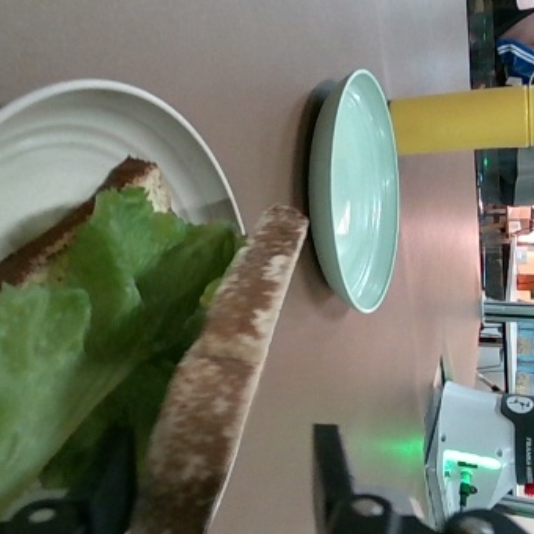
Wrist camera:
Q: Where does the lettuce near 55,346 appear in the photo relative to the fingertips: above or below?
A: above
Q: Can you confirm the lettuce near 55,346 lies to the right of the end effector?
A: no
